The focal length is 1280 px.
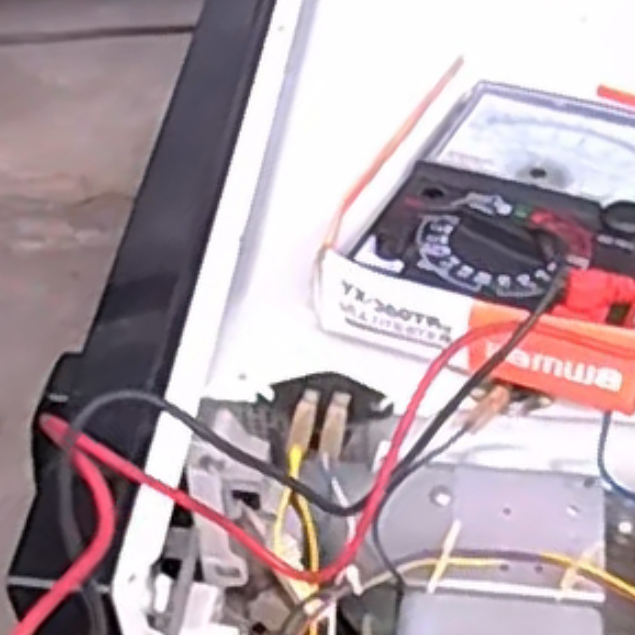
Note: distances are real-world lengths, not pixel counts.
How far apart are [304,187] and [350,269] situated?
0.109m

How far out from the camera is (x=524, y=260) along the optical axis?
0.461 m

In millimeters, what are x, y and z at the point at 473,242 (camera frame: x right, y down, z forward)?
(58, -28, 471)

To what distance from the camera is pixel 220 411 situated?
485mm

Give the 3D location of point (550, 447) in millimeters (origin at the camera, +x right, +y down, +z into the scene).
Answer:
(92, 51, 503)

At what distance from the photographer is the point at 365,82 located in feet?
2.006

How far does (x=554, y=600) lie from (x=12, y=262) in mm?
529

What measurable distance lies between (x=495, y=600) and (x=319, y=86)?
27.4 cm

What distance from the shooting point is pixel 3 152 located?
0.861 metres

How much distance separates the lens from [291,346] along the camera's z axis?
50.7 cm

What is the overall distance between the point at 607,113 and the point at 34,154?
1.464 feet

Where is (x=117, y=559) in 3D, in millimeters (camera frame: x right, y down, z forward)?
(-62, 75, 401)

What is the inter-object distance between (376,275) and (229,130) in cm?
11.9

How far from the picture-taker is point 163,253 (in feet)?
1.646

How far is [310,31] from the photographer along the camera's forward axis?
0.643 m

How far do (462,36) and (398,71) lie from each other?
0.047 meters

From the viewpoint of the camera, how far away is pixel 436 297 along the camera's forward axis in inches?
17.90

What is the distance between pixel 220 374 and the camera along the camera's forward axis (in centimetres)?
49.0
